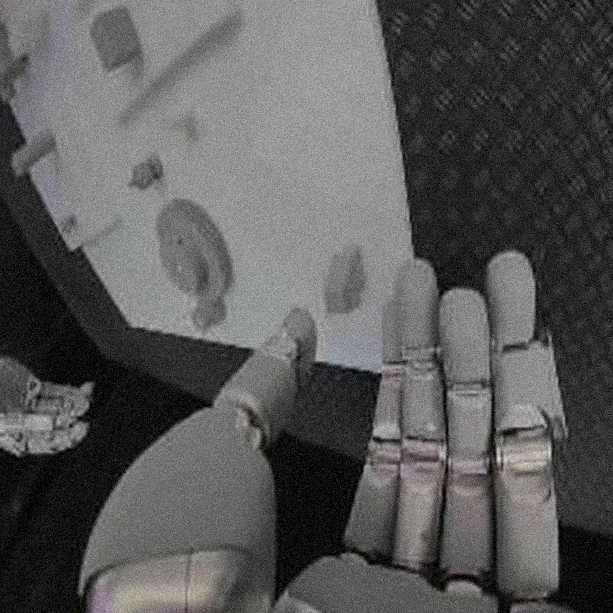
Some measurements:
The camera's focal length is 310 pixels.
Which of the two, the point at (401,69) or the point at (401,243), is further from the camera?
the point at (401,243)
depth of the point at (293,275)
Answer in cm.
around 18.1 centimeters
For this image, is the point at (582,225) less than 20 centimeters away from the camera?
yes
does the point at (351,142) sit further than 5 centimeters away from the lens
yes
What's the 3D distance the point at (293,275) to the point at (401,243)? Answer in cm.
around 6.6 centimeters
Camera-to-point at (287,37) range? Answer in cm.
around 11.2 centimeters
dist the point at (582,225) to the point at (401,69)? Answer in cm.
around 8.3 centimeters
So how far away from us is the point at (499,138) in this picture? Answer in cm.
around 9.6 centimeters
